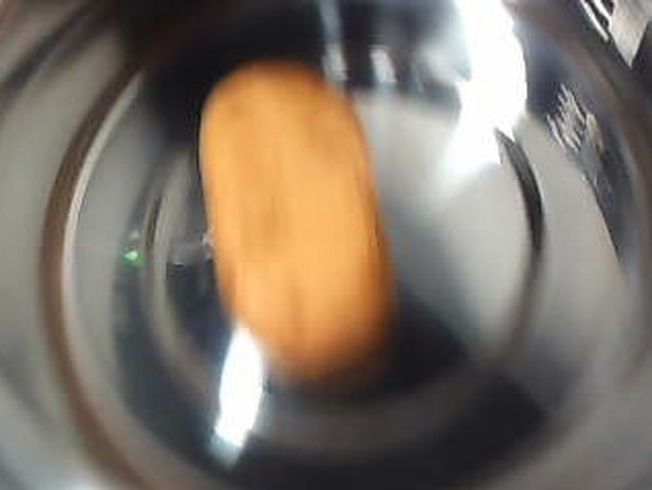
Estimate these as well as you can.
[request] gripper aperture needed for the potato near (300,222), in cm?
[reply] 4.8 cm.
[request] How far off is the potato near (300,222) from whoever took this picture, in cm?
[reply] 25.6 cm.
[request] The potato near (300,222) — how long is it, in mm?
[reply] 101 mm.
